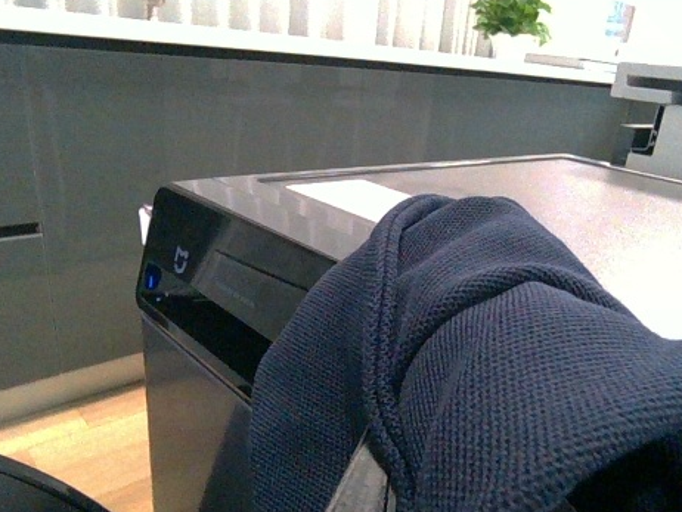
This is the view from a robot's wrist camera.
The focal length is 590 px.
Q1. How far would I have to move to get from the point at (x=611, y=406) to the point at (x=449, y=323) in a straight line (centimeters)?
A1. 2.6 cm.

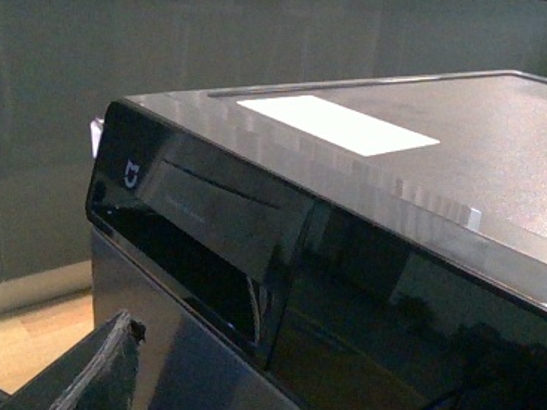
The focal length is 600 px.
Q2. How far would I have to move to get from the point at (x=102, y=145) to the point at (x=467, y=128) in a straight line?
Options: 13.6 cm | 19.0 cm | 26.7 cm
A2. 26.7 cm

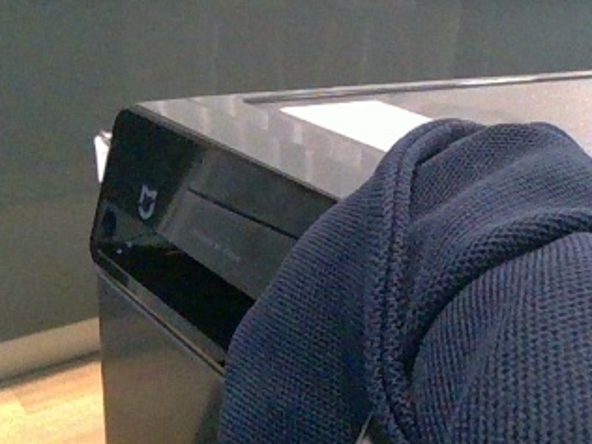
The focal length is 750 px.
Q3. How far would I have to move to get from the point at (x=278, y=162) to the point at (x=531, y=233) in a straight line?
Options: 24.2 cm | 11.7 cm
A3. 24.2 cm

